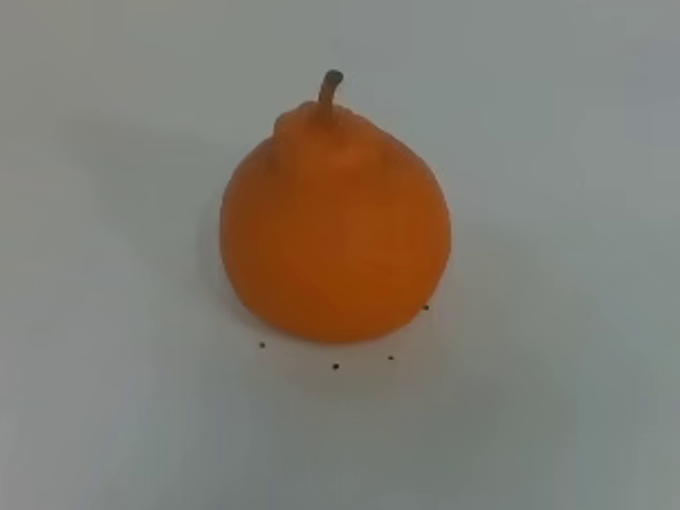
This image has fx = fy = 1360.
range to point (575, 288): 524 millimetres
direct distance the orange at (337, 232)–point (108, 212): 126 millimetres
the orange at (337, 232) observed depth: 463 millimetres
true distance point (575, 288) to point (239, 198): 136 millimetres
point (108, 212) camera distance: 551 millimetres
